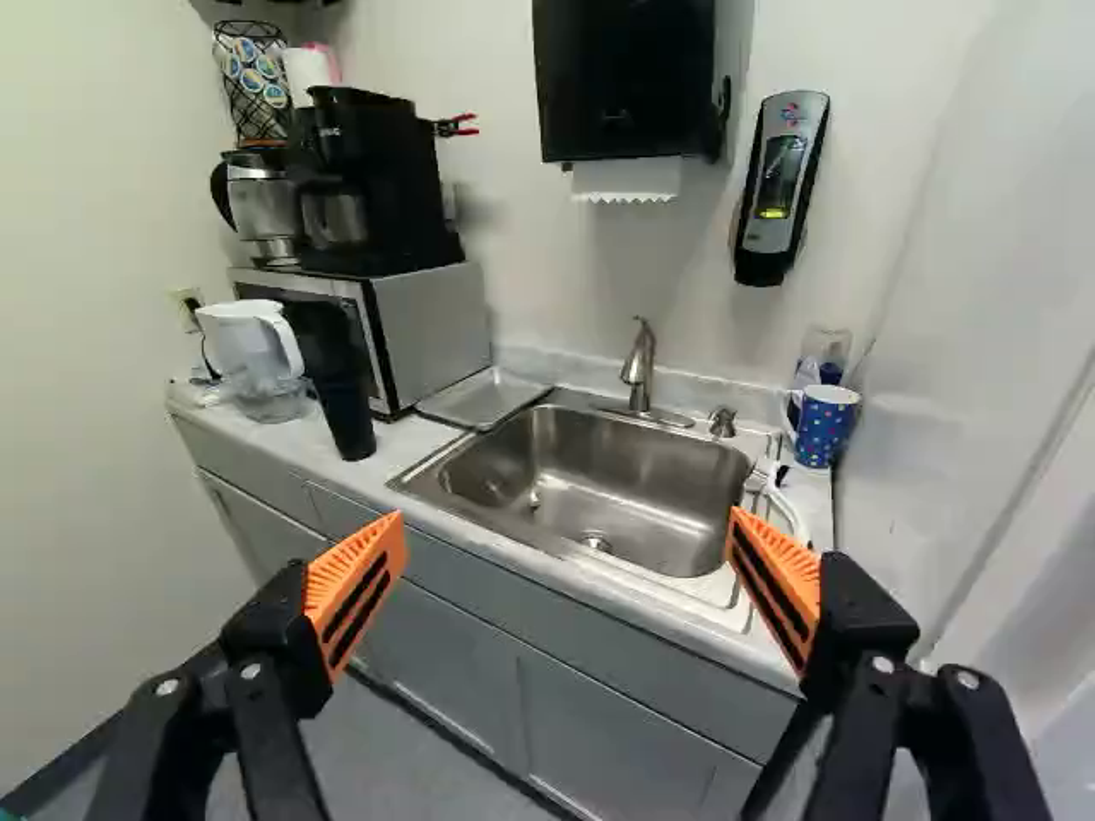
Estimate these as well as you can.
The cup at pixel (822, 426) has a depth from the camera of 72.4 centimetres.
A string stretched from the microwave at pixel (430, 334) to the soap dispenser at pixel (782, 187) would measure 76.0 centimetres.
Measured from the camera, the shallow metal tray at pixel (483, 399) is 102.4 centimetres away.
From the image, the width of the soap dispenser at pixel (782, 187) is estimated at 10.6 centimetres.
